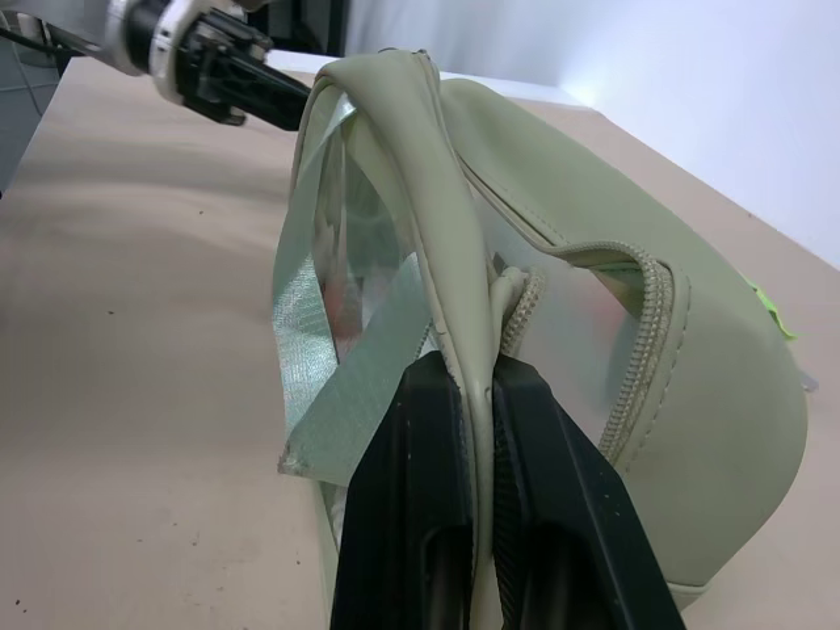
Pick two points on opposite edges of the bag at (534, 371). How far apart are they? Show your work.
Actual size ≈ 18.4 cm
Edge pixels: (288, 219), (767, 516)
Size in pixels = sqrt((767 - 288)^2 + (516 - 219)^2) = 564 px
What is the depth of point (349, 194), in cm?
18.3
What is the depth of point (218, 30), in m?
0.316
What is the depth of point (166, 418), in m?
0.243
